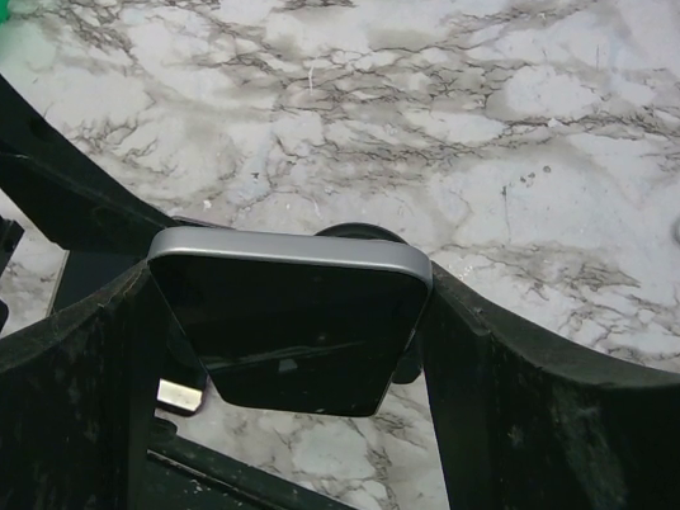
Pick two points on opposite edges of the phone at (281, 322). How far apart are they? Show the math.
Physical size ≈ 6.7 cm
Edge pixels: (173, 314), (414, 332)
Size in pixels = √((414 - 173)² + (332 - 314)²) = 242 px
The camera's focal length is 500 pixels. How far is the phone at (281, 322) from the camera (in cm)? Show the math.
Distance from the camera = focal length · physical size / size in pixels = 500 · 6.7 / 242 = 13.8 cm
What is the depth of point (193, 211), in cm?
41.1
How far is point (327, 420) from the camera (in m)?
0.361
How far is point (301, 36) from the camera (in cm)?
42.7
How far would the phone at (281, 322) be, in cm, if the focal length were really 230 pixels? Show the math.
Distance from the camera = focal length · physical size / size in pixels = 230 · 6.7 / 242 = 6.4 cm
